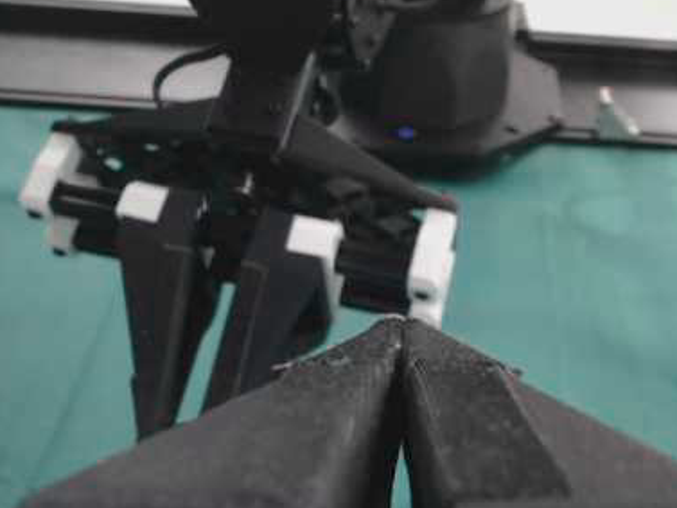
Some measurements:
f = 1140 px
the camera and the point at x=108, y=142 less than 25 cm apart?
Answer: No.
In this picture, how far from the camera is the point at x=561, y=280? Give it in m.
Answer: 0.639 m, roughly.
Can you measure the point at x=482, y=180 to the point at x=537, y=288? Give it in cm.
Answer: 12.0 cm or so.
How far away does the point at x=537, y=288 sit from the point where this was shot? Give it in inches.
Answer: Roughly 24.9 in from the viewpoint.
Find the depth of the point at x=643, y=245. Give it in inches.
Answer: Somewhere near 26.5 in.
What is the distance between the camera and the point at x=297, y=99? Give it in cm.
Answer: Approximately 35.2 cm.
